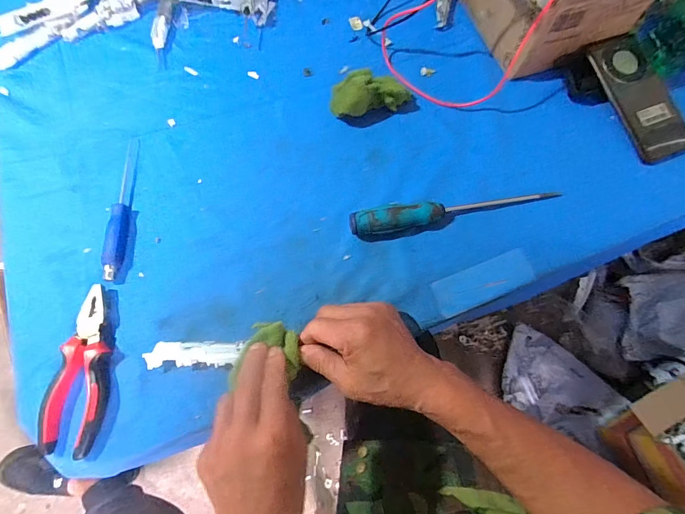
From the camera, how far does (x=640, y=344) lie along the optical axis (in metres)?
0.90

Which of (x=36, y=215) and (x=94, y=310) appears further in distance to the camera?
(x=36, y=215)

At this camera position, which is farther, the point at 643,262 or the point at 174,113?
the point at 643,262

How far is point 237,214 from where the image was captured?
44.6cm

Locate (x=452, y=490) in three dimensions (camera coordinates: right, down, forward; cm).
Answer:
(12.8, 27.1, 44.0)

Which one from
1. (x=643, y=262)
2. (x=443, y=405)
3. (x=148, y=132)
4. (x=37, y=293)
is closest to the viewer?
(x=443, y=405)

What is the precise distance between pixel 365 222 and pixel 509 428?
0.774 feet

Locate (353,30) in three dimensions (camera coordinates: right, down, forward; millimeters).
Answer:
(17, -333, 555)

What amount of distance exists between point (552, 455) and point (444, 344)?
710 millimetres

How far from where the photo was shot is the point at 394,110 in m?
0.49

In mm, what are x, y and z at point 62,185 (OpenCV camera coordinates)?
(-345, -88, 466)

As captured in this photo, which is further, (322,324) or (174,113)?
(174,113)

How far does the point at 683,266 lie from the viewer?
2.618 ft

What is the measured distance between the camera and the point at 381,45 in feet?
1.76

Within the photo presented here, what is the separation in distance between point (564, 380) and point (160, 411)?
0.92 metres

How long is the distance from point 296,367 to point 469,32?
0.53 metres

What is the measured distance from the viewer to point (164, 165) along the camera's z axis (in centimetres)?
47.3

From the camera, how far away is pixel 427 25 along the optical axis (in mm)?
557

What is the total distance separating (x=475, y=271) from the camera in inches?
16.39

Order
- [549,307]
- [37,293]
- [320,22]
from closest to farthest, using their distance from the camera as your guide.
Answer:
[37,293] < [320,22] < [549,307]

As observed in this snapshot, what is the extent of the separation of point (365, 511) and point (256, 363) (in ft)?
0.92

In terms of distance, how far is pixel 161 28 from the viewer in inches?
21.15

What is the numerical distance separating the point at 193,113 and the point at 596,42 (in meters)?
0.53
